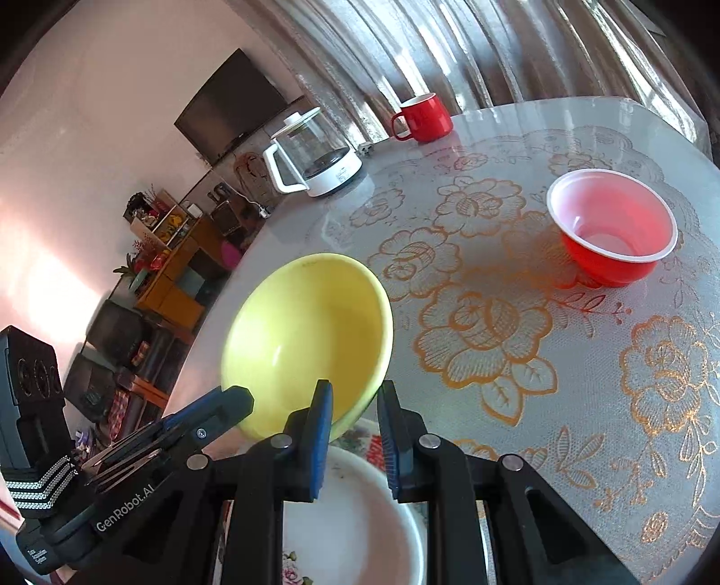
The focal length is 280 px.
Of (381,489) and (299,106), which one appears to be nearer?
(381,489)

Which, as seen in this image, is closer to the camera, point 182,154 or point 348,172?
point 348,172

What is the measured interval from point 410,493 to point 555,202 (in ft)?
0.726

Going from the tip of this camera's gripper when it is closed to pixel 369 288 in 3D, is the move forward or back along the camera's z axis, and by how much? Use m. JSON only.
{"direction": "forward", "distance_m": 0.024}

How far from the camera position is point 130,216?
7.021 feet

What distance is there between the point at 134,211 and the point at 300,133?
9.658 ft

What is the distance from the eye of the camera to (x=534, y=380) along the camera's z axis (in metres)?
0.151

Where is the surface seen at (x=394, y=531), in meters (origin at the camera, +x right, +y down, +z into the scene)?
(0.024, 0.122, 0.119)

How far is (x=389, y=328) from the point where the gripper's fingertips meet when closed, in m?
0.034

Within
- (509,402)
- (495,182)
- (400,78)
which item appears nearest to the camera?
(509,402)

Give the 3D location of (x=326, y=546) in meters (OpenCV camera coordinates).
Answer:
(-0.018, 0.159, 0.138)

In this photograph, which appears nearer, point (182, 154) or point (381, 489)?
point (381, 489)

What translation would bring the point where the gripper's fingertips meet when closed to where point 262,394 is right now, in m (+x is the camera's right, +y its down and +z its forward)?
(-0.060, 0.016, 0.039)

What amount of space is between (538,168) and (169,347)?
275.0 cm

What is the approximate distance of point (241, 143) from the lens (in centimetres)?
178.6

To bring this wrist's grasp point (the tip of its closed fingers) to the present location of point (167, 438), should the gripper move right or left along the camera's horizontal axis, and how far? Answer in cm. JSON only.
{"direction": "left", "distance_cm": 8.2}

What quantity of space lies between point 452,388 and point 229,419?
14.8cm

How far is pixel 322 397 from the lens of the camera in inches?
4.06

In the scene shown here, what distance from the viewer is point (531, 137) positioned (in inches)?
11.87

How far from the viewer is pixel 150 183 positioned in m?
2.239

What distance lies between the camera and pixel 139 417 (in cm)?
178.5

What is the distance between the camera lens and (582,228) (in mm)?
171

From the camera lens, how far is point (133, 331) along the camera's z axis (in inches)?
80.41

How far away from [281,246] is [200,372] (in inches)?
10.55

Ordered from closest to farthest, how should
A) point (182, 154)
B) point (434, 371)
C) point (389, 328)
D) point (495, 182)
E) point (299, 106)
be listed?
point (389, 328), point (434, 371), point (495, 182), point (299, 106), point (182, 154)

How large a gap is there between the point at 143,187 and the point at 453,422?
138.72 inches

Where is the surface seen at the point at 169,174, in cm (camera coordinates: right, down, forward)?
(-190.2, -144.8, 214.1)
